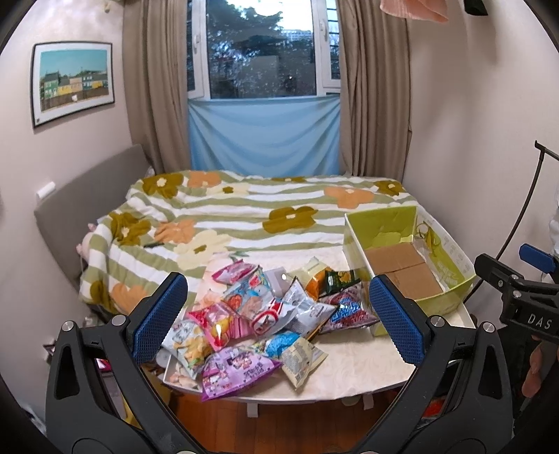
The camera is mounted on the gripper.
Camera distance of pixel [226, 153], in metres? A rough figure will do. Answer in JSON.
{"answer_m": 1.7}
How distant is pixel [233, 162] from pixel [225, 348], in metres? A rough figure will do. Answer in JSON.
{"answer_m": 1.6}
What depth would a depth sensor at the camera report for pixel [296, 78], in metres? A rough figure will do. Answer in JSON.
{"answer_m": 1.4}
